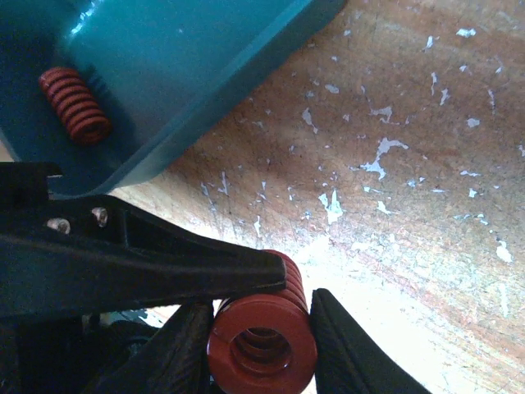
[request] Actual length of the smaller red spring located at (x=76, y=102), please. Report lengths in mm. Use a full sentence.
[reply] The estimate for the length of the smaller red spring located at (x=76, y=102) is 59 millimetres.
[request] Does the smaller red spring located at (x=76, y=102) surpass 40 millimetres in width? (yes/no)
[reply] no
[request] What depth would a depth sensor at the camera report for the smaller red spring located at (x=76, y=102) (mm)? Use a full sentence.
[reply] The smaller red spring located at (x=76, y=102) sits 226 millimetres from the camera.
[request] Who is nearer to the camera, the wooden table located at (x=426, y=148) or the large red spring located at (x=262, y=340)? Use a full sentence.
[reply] Measured from the camera, the closer of the wooden table and the large red spring located at (x=262, y=340) is the large red spring.
